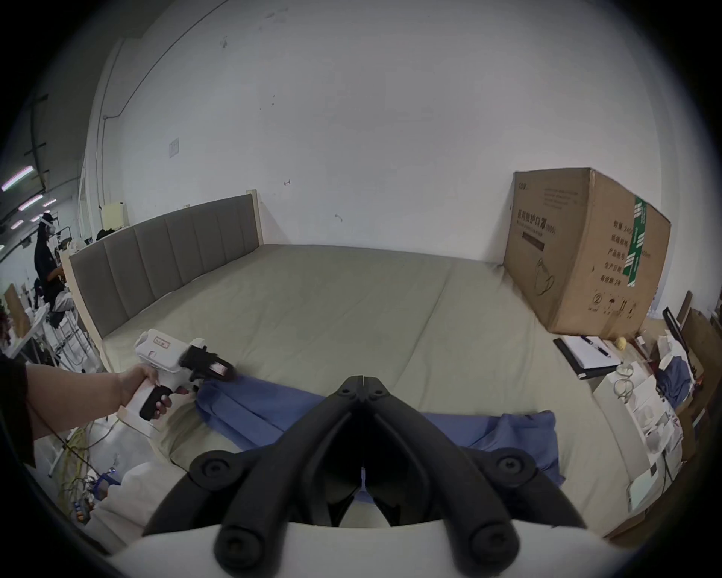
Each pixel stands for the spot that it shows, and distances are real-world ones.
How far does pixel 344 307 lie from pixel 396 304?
0.513ft

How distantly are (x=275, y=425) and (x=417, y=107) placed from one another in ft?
4.219

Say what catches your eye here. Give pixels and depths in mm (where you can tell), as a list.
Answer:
- blue shirt (273, 406): 313 mm
- cardboard box (586, 254)

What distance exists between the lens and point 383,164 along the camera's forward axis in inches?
37.99

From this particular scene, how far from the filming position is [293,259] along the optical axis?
103.8 centimetres

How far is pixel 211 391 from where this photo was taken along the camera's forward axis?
0.307 meters

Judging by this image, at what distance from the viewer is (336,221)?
117.5cm

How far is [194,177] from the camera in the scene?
1286mm

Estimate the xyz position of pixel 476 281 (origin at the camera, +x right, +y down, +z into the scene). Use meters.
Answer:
(0.469, -0.032, 0.786)

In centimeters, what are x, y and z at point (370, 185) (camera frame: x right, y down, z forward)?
(4.9, -54.1, 103.3)

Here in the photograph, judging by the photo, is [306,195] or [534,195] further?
[306,195]

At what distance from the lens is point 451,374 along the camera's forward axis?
1.283 ft

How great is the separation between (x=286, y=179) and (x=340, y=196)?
370 millimetres

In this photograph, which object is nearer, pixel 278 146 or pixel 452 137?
pixel 452 137

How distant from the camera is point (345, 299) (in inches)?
26.47

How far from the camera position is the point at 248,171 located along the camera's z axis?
116.5cm

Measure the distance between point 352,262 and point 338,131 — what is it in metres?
0.725

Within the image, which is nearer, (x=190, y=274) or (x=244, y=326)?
(x=244, y=326)
